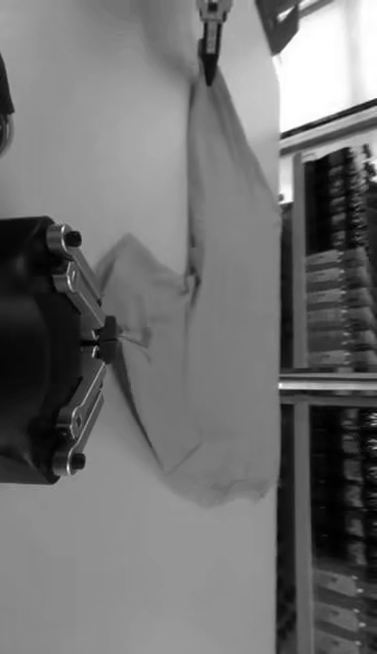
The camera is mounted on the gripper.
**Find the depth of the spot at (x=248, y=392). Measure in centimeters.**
~50.2 centimeters

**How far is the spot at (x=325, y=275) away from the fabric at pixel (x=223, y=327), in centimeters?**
~85.7 centimeters

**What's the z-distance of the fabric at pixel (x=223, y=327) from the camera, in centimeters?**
~45.1 centimeters

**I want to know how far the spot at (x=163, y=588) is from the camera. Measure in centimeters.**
~30.9 centimeters

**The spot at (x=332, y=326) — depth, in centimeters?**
~111.5 centimeters

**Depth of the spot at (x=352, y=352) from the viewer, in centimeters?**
~106.7 centimeters

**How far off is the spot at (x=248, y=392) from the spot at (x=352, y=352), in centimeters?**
~71.4 centimeters

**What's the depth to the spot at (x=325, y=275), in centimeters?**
~116.5 centimeters

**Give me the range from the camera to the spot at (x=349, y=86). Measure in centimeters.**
~205.3 centimeters

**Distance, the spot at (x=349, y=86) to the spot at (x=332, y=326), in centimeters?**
~182.8 centimeters

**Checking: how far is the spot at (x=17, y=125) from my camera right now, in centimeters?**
~22.4 centimeters

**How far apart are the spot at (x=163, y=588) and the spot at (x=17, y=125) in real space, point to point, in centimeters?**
~39.6 centimeters

